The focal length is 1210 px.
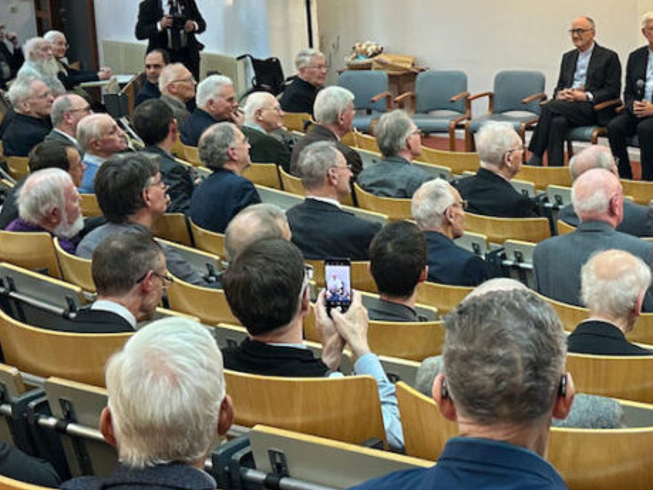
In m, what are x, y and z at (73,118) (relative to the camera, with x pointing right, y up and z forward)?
(-1.56, 0.78, 7.59)

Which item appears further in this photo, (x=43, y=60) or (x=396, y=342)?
(x=43, y=60)

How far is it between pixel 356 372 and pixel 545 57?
925 cm

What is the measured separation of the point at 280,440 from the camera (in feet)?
8.93

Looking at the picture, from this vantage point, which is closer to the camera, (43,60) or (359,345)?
(359,345)

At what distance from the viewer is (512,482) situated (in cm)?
198

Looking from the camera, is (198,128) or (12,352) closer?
(12,352)

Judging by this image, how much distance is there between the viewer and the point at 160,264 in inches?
157

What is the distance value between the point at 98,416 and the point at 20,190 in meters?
2.52

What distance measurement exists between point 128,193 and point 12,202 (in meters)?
1.06

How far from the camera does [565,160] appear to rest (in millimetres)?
10613

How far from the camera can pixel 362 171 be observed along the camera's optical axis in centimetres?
746

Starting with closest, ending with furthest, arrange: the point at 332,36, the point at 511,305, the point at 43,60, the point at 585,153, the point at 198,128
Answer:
the point at 511,305 < the point at 585,153 < the point at 198,128 < the point at 43,60 < the point at 332,36

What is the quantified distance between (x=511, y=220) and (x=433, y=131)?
195 inches

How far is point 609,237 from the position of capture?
4800 millimetres

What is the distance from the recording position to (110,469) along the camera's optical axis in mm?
3265

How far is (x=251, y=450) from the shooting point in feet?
9.34

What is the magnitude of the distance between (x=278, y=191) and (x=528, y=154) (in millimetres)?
4518

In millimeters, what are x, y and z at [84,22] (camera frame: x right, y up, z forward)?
(-3048, 2811, 15554)

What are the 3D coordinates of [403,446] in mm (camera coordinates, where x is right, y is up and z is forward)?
(209, -549, 3278)

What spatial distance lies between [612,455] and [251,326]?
1220 mm

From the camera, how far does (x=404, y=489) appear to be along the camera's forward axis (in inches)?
81.4

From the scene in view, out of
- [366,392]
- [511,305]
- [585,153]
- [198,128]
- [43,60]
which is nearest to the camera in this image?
[511,305]
